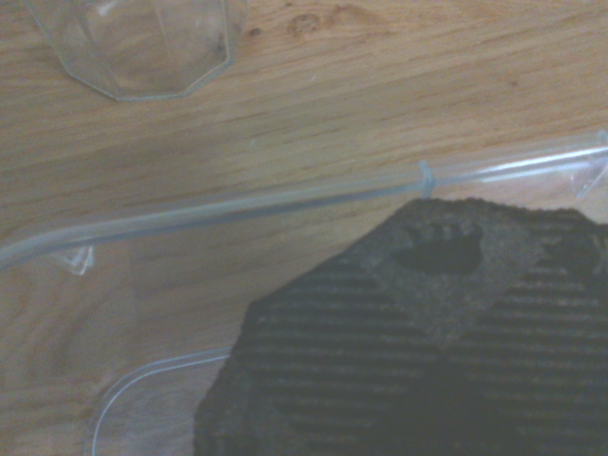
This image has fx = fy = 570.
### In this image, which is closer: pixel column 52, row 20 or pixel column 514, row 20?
pixel column 52, row 20

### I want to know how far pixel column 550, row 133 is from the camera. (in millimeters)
200

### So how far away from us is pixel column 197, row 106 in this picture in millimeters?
198

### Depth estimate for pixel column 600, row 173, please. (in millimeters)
196

